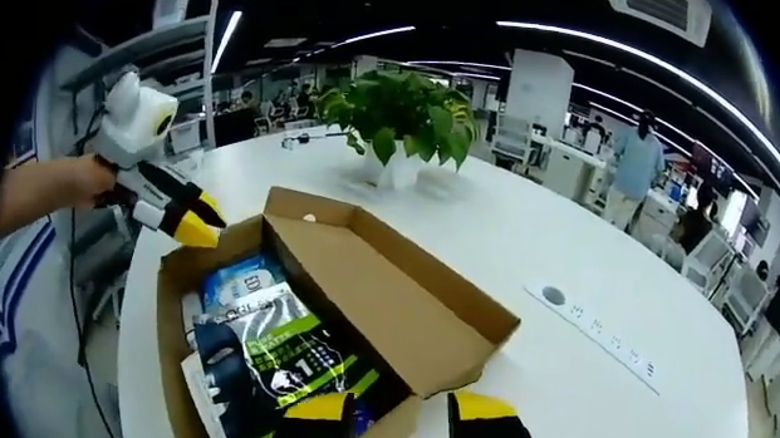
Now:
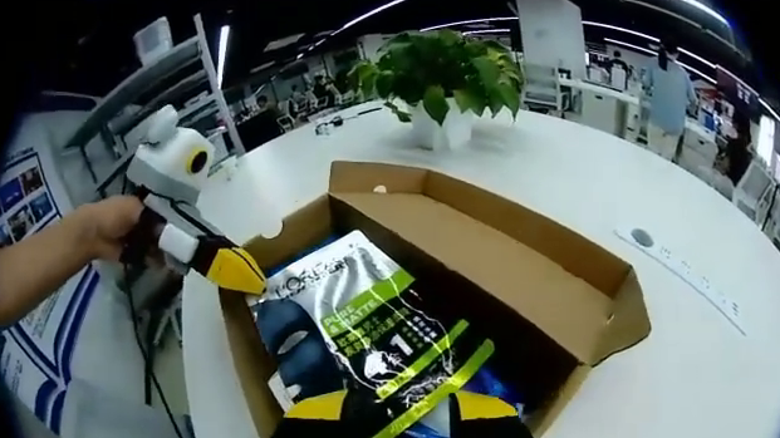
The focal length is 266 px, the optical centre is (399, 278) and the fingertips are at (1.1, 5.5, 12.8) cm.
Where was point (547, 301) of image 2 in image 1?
[411, 340]
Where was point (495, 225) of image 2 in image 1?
[404, 268]
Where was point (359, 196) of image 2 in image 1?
[288, 222]
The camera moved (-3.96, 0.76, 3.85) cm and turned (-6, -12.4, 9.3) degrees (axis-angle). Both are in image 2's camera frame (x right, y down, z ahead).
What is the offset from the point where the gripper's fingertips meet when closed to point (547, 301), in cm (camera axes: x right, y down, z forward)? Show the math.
Match in image 1: (411, 340)
Lens distortion: too large to triangulate
Depth ≈ 15.8 cm
Right of the camera ≈ 9.9 cm
Down from the camera ≈ 1.6 cm
From the fingertips = (right, down, depth) - fingertips = (9.9, 1.6, 15.8) - (1.1, 5.5, 12.8) = (8.8, -3.9, 3.0) cm
Is that point where the fingertips would close? no
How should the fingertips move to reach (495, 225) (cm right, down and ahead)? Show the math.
Match in image 1: (404, 268)
Lens distortion: too large to triangulate
Depth ≈ 29.5 cm
Right of the camera ≈ 11.3 cm
Down from the camera ≈ -6.2 cm
From the fingertips = (right, down, depth) - fingertips = (11.3, -6.2, 29.5) - (1.1, 5.5, 12.8) = (10.2, -11.7, 16.7) cm
Is that point where the fingertips would close? no
